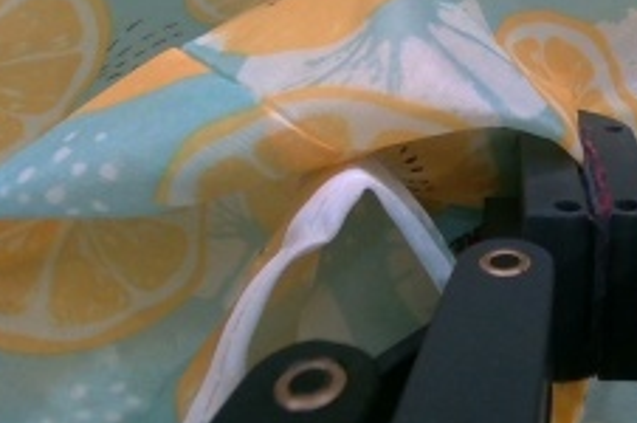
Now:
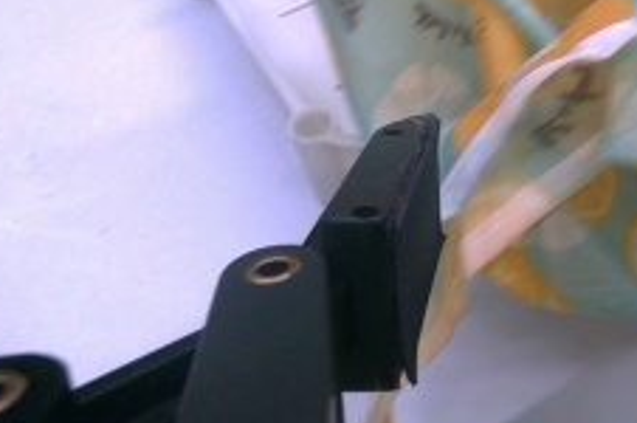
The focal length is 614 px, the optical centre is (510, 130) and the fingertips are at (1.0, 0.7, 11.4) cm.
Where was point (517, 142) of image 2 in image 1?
[148, 329]
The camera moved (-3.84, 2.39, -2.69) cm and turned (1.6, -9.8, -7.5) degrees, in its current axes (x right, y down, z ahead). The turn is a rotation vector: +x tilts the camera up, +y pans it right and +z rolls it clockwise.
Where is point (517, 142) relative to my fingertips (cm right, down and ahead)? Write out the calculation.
Match in image 1: (148, 329)
Lens distortion: small
With the camera's turn undone = (148, 329) rotated by (-1.6, 9.8, 7.5) degrees = (254, 292)
Parallax in x = 254 - 517 = -263 px
Pixels from centre = 254 - 510 = -256 px
Depth = (focal length · move right - pixels from centre · move ahead) / parallax = (614 · (-3.84) - (-256) · (-2.69)) / (-263) = (-2357.76 - 688.64) / (-263) = -3046.4 / (-263) = 11.6 cm
Right of the camera = (x - centre x) · depth / focal length = (517 - 510) · 11.6 / 614 = 0.1 cm
Down from the camera = (y - centre y) · depth / focal length = (142 - 130) · 11.6 / 614 = 0.2 cm
Offset = (right, down, depth) - fingertips = (0.1, 0.2, 11.6) - (1.0, 0.7, 11.4) = (-0.9, -0.5, 0.2) cm
Is that point where the fingertips would close? yes
